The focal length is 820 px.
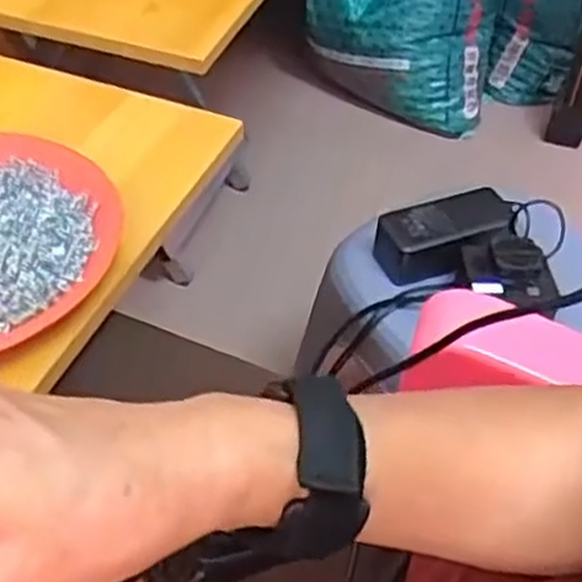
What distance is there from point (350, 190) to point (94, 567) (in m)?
1.180

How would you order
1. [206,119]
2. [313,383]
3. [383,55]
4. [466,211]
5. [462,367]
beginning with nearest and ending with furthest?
[313,383] → [462,367] → [206,119] → [466,211] → [383,55]

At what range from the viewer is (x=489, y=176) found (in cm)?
147.7

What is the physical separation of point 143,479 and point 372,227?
23.51 inches

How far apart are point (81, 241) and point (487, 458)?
275 millimetres

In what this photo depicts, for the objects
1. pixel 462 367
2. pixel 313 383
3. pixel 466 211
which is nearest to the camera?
pixel 313 383

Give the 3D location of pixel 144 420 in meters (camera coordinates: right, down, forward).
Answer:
(-0.047, 0.041, 0.270)

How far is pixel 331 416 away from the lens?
11.53 inches

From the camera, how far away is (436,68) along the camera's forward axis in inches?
54.94

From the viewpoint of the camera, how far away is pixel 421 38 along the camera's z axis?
4.490ft

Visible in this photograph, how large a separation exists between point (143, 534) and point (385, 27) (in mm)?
1239

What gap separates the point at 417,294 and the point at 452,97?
0.769 m

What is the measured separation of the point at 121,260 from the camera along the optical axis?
518 mm

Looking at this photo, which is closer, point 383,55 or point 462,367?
point 462,367

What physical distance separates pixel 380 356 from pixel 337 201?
0.671 m

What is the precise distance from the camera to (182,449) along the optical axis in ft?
0.862

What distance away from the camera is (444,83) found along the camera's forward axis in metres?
1.406

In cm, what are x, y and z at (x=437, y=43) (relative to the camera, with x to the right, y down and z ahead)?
(25.3, -42.7, 137.6)

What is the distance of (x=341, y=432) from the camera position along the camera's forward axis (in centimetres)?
29.0

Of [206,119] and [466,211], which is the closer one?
[206,119]

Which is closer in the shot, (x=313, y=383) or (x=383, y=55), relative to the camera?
(x=313, y=383)

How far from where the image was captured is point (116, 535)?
25.0 cm

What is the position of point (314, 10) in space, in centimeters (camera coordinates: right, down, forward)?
(4.1, -48.3, 137.3)
